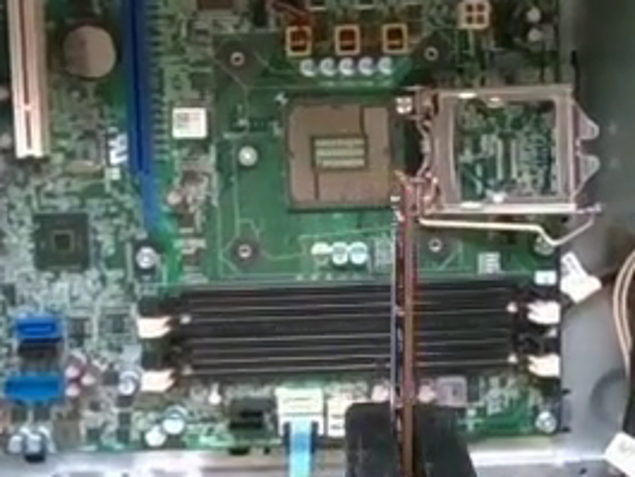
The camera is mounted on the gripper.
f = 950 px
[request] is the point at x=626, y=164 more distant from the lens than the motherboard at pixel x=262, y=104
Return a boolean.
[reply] false
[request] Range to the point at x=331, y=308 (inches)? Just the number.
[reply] 14.8
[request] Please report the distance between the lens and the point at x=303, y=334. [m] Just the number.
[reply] 0.378
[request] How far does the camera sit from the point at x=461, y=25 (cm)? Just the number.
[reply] 35.9
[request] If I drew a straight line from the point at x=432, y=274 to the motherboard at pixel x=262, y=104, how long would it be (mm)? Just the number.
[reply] 95
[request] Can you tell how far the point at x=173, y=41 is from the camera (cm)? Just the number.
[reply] 36.4
